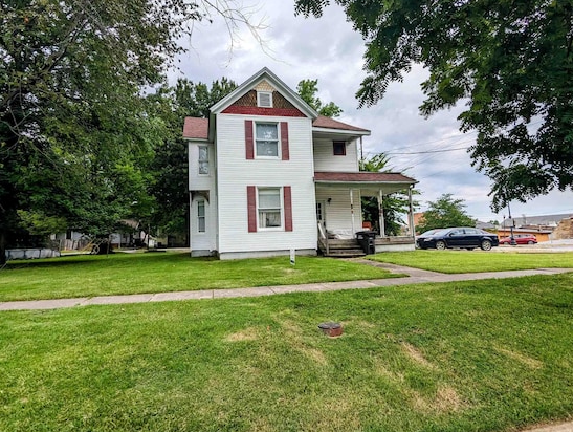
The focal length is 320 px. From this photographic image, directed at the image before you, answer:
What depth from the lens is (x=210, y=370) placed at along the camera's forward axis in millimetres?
3234

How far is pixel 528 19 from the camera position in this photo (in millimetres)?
4930

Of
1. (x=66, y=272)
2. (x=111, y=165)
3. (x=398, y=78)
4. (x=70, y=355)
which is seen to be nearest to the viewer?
(x=70, y=355)

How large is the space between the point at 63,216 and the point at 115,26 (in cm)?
1300

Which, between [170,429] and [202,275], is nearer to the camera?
[170,429]

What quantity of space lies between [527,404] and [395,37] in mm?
4804

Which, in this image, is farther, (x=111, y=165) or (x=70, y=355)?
(x=111, y=165)

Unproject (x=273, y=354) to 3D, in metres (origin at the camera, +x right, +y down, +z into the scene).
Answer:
(-0.14, 1.49, 3.57)

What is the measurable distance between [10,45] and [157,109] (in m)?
4.17

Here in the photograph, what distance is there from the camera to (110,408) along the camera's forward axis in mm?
2683

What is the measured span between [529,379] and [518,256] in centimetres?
1116

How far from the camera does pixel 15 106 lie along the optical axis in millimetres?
11245

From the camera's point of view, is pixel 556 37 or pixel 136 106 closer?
pixel 556 37

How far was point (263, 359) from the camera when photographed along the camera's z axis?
3.49 metres

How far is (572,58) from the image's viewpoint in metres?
4.60

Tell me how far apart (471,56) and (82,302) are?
25.7ft

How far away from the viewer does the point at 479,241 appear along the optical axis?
66.9ft

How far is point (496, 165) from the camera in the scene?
630 cm

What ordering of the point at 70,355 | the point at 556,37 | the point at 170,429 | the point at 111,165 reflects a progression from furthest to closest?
the point at 111,165, the point at 556,37, the point at 70,355, the point at 170,429

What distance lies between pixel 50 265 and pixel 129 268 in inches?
238

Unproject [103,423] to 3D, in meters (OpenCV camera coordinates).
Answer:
(-1.40, 1.57, 2.54)

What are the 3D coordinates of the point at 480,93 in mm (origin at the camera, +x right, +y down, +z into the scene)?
(3030, -1918, 5016)

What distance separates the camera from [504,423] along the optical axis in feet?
9.08
